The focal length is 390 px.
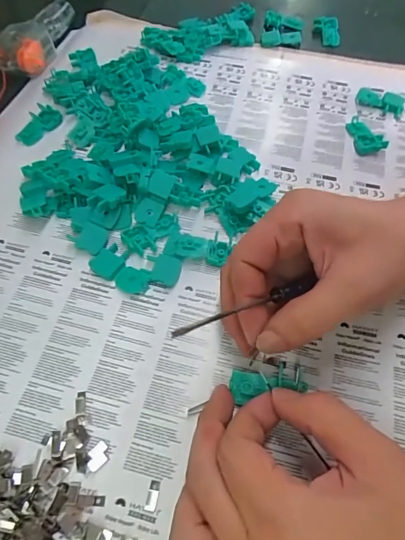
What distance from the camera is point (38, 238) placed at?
28.5 centimetres

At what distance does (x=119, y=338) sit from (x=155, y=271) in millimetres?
51

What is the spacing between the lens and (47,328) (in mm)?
249

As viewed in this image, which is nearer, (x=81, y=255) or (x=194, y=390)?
(x=194, y=390)

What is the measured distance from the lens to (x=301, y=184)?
0.322 meters

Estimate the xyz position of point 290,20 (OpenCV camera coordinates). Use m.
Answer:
(0.097, -0.277, 0.434)

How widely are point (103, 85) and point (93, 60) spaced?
0.046m

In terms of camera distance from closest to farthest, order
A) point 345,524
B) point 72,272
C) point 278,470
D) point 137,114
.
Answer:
point 345,524 → point 278,470 → point 72,272 → point 137,114

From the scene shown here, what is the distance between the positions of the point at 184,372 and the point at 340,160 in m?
0.223

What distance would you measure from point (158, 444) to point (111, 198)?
0.163 m

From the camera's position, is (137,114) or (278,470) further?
(137,114)

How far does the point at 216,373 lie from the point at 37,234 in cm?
16.4

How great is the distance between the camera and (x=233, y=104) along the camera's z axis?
37.3 centimetres

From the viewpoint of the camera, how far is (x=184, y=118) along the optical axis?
1.095 feet

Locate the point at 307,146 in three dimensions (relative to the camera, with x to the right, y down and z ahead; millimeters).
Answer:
(91, -107, 341)

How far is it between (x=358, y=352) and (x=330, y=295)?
0.237 feet

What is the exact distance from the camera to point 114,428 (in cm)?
22.0

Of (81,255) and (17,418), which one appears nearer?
(17,418)

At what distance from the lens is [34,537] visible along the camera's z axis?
0.186 metres

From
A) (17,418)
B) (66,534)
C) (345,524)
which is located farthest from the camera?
(17,418)

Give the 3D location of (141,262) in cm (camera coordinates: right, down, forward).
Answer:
(-4.3, -0.5, 27.9)

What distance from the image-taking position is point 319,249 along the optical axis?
0.677 ft

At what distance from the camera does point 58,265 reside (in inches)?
10.74
